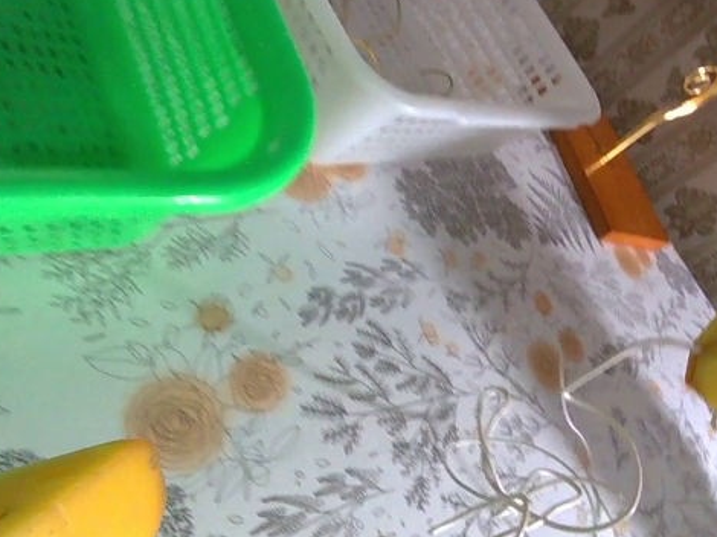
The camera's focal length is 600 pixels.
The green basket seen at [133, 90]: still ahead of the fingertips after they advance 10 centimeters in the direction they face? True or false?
true
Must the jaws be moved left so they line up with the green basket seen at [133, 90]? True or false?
true
